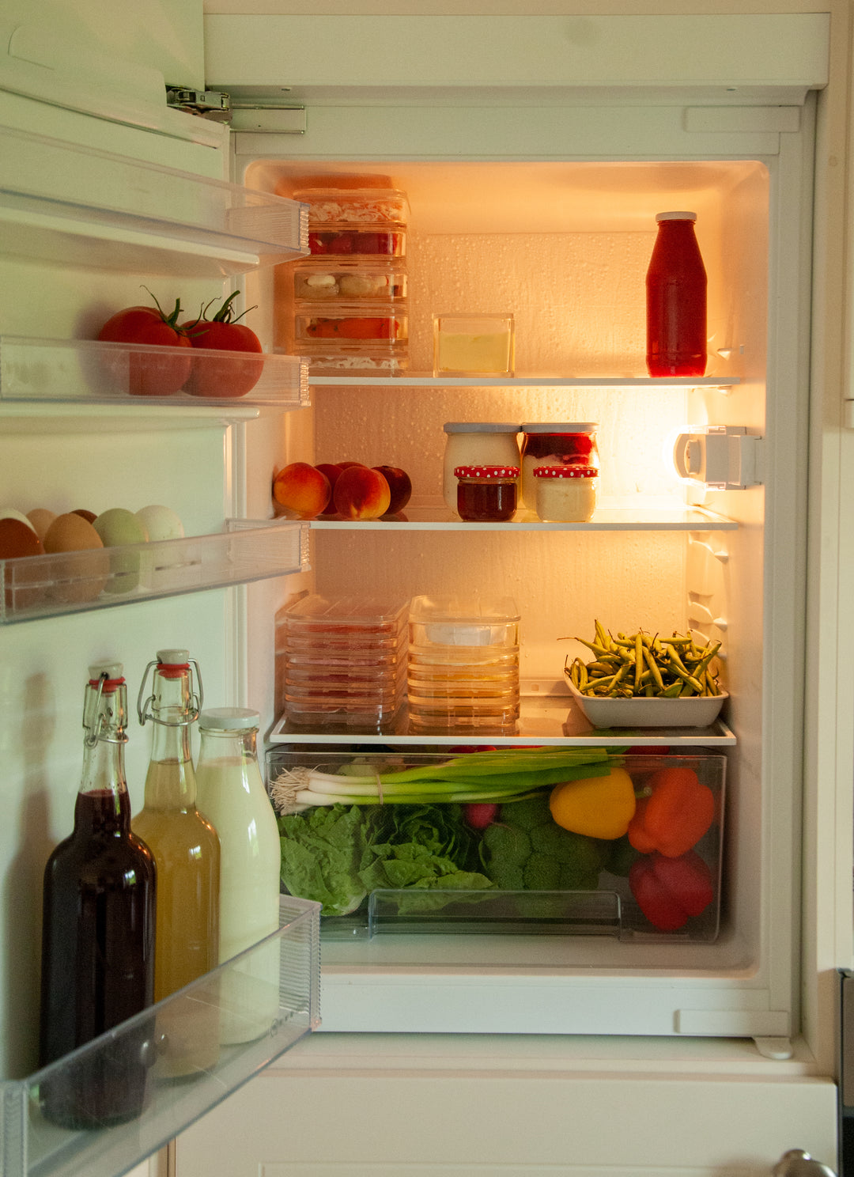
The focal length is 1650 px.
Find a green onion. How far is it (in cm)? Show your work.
Pixel: (444, 778)
Edge pixels: (272, 795), (613, 762)
Size in pixels = √((613 − 272)² + (795 − 762)²) = 343 px
Actual size ≈ 34.6 cm
Distance = focal length × actual size / size in pixels = 1650 × 34.6 / 343 = 166.4 cm
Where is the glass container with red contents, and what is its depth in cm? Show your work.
Pixel: (675, 299)
Edge pixels: (675, 212), (677, 376)
Size in pixels = √((677 − 675)² + (376 − 212)²) = 164 px
Actual size ≈ 16.7 cm
Distance = focal length × actual size / size in pixels = 1650 × 16.7 / 164 = 168.0 cm
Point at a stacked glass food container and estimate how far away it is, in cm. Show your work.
Pixel: (352, 281)
Edge pixels: (347, 368), (357, 190)
Size in pixels = √((357 − 347)² + (368 − 190)²) = 178 px
Actual size ≈ 18.0 cm
Distance = focal length × actual size / size in pixels = 1650 × 18.0 / 178 = 166.9 cm
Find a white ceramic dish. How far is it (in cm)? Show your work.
Pixel: (651, 710)
Edge pixels: (579, 706), (719, 711)
Size in pixels = √((719 − 579)² + (711 − 706)²) = 140 px
Actual size ≈ 14.4 cm
Distance = focal length × actual size / size in pixels = 1650 × 14.4 / 140 = 169.7 cm
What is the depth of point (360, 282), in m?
1.657
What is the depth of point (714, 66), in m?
1.489
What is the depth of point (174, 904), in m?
1.287
